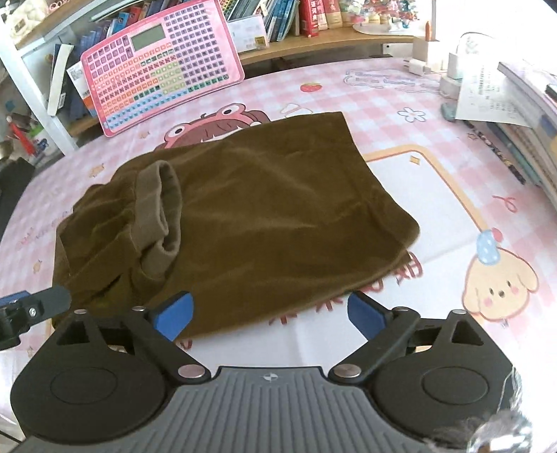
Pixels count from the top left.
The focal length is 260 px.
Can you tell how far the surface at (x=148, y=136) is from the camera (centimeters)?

about 41.0 cm

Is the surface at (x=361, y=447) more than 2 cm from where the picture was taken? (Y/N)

Y

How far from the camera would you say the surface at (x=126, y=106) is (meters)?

about 0.431 m

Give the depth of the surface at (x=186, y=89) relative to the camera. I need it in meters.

about 0.447 m

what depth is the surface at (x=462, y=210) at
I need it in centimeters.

about 22.1 cm

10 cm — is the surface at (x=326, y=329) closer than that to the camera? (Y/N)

N

